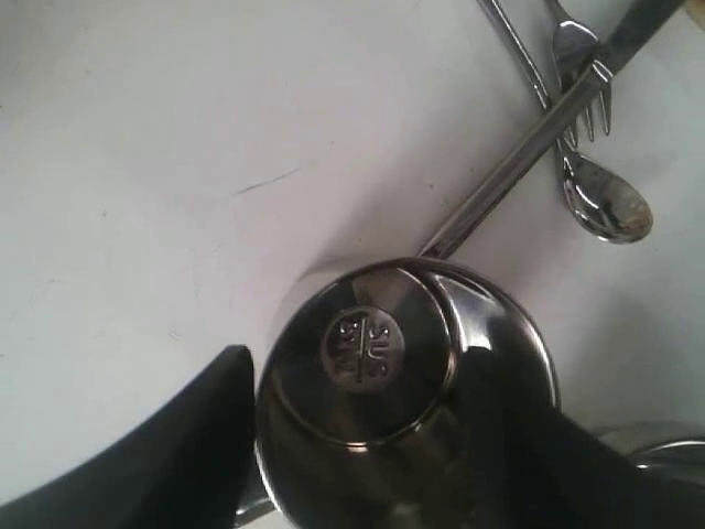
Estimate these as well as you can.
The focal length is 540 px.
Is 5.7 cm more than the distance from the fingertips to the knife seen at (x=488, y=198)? no
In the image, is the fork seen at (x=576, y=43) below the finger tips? no
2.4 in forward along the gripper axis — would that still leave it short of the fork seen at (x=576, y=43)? yes
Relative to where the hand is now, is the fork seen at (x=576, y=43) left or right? right
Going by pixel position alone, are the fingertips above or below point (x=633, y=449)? above
